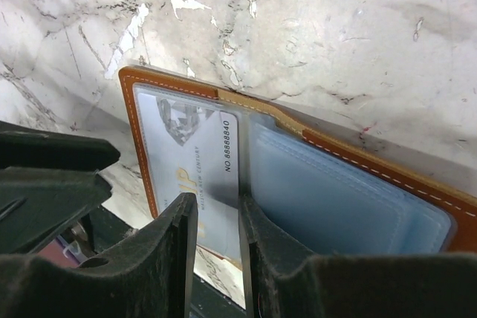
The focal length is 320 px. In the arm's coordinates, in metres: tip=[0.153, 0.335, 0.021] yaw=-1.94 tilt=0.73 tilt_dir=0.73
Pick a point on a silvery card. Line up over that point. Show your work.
Silvery card: at (187, 147)
Going straight down, the gripper lands at: (222, 196)
Error right in the image ≈ -0.019 m
Error up in the image ≈ 0.021 m
Image right, in the arm's axes = (cos(yaw), sin(yaw)) = (cos(-1.94), sin(-1.94)) = (-0.361, -0.933)
Image up, in the arm's axes = (-sin(yaw), cos(yaw)) = (0.933, -0.361)
Move = error right × image right + error up × image up = -0.019 × (-0.361, -0.933) + 0.021 × (0.933, -0.361) = (0.026, 0.010) m
New position = tip + move = (0.153, 0.335) + (0.026, 0.010) = (0.179, 0.345) m
Length of the move = √(0.026² + 0.010²) = 0.028 m
Lined up before moving (within 0.02 m)? 0.028 ≥ 0.02, so no
